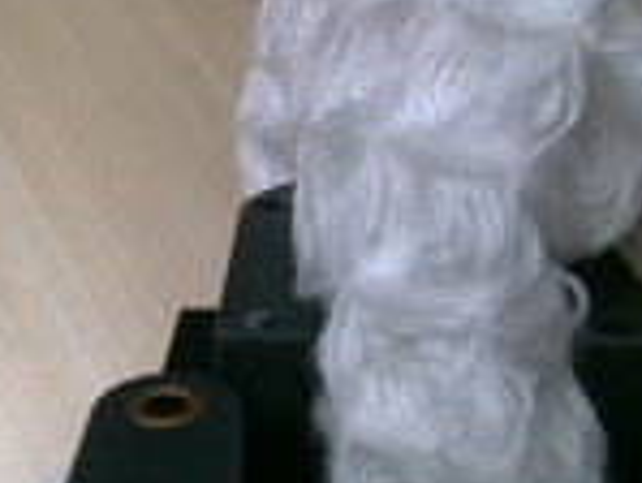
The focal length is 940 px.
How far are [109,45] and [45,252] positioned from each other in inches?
1.70

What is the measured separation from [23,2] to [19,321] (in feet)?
0.22

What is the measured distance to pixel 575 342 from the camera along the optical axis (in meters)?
0.08

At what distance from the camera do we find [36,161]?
165mm

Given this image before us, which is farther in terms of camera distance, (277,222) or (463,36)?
(277,222)

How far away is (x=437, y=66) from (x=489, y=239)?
0.01 m

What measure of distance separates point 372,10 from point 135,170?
0.09m

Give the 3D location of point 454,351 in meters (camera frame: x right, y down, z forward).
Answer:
(0.010, 0.008, 0.070)

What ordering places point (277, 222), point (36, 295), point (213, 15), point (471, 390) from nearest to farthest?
point (471, 390), point (277, 222), point (36, 295), point (213, 15)

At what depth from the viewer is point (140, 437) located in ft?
0.23

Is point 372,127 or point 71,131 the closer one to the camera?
point 372,127

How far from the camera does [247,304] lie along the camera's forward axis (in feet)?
0.27

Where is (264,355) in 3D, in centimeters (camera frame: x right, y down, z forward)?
(-0.5, 0.9, 7.7)

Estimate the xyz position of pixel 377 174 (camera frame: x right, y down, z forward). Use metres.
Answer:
(0.004, -0.005, 0.075)

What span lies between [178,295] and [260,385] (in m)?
0.07

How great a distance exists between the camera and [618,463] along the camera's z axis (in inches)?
3.06

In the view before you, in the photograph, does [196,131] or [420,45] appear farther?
[196,131]

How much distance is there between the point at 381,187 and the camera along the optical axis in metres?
0.07

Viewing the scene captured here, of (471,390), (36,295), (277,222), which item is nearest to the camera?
(471,390)

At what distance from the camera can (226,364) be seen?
0.08 m

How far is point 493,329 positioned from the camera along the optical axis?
2.75 inches

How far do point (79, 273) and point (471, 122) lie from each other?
98 millimetres

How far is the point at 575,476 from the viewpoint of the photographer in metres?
0.07
